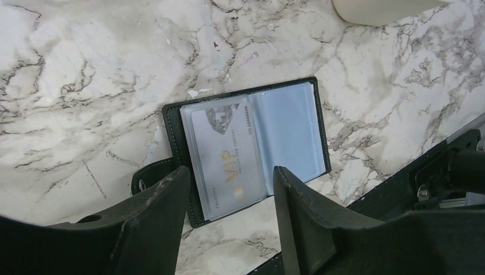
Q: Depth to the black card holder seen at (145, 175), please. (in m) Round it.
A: 0.17
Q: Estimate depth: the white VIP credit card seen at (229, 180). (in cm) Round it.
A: 21
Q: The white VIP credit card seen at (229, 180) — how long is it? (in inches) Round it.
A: 4
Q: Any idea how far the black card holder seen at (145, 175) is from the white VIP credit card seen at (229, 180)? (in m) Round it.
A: 0.07
